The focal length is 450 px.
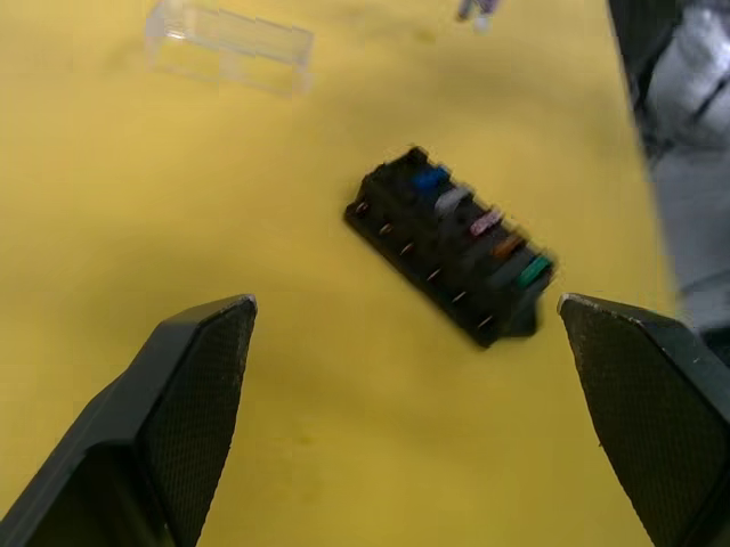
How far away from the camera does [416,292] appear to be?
0.708 ft

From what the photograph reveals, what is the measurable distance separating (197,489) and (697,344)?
81mm

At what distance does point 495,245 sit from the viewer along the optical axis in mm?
205

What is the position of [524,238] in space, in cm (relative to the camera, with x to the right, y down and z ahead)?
(7.2, -1.5, 20.6)

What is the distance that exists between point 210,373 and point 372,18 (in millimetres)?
355

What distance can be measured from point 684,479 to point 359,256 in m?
0.167

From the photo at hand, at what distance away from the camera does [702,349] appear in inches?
2.72

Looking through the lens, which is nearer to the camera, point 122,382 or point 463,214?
point 122,382

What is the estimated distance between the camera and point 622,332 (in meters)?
0.079

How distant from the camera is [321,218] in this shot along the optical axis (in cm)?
22.7

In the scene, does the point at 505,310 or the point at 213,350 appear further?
the point at 505,310

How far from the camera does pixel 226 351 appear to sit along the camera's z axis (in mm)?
84

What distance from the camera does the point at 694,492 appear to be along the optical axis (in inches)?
2.44

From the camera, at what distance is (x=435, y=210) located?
0.682ft

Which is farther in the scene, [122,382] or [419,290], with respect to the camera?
[419,290]

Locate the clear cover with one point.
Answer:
(228, 46)

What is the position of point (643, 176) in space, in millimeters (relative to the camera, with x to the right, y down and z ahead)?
(209, -73, 338)

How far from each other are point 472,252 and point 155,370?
158 mm
